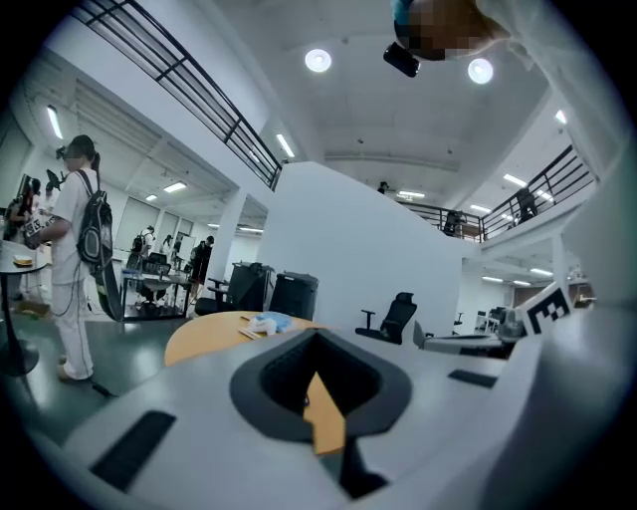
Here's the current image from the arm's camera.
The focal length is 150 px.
How far off is the surface at (354,145) from whoever took this picture, in m? Answer in a sentence. Looking through the camera, the surface at (354,145) is about 4.79 m away.
depth of the surface at (313,148)
I need it in m. Answer in a sentence. The range from the camera to the surface at (313,148) is 4.64 m.
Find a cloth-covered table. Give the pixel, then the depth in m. There isn't a cloth-covered table in this view.
Give the pixel coordinates of any table. (215,335)
